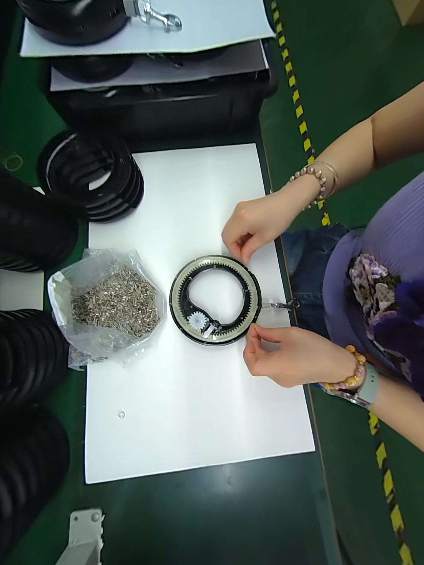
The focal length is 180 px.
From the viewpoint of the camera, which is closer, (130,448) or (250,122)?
(130,448)

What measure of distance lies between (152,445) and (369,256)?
365 mm

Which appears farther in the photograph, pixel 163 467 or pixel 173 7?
pixel 173 7

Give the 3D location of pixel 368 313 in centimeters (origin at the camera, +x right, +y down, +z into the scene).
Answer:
(18.5, 3.6, 21.5)

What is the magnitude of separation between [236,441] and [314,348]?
177 millimetres

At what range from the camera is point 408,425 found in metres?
0.209

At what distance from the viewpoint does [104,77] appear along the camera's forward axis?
26.6cm

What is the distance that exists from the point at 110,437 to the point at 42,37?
0.532 m

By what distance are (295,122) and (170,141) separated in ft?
4.602

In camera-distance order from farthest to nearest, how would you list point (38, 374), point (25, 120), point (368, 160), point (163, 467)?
1. point (25, 120)
2. point (368, 160)
3. point (163, 467)
4. point (38, 374)

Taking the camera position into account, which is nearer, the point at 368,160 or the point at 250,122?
the point at 368,160

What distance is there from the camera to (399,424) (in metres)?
0.211

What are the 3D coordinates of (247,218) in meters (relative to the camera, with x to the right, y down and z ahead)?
(0.045, -0.080, 0.227)

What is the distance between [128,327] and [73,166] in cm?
26.7

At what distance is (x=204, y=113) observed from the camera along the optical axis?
1.078 feet

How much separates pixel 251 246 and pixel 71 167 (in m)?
0.306

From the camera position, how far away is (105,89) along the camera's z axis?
0.880 feet

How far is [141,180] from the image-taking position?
12.24 inches

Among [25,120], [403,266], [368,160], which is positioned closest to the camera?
[403,266]

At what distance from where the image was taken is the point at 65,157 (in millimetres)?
276

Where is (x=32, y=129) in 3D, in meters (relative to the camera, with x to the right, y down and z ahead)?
(-0.305, -0.259, 0.308)

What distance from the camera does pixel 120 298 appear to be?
0.880ft

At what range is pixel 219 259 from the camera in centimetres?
27.6
